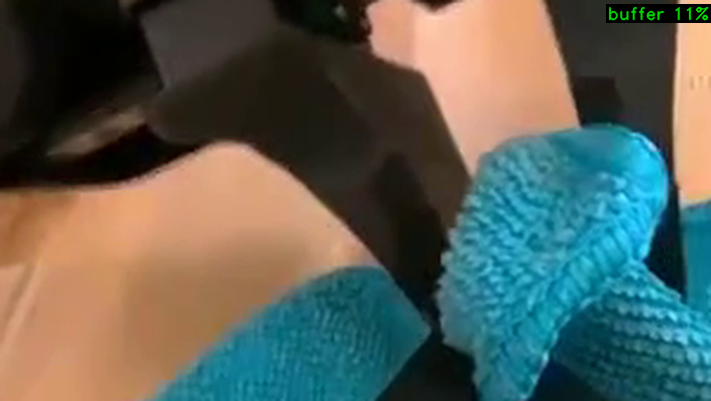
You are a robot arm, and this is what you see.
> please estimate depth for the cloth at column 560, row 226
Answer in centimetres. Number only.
9.4
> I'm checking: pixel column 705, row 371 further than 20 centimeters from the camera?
no
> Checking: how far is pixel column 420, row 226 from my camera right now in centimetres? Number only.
12.4
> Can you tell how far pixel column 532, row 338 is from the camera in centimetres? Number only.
8.5
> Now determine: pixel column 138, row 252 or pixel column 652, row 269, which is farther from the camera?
pixel column 138, row 252
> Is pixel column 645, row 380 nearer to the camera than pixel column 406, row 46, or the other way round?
pixel column 645, row 380
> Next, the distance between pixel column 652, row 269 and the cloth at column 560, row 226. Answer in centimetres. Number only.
2.5
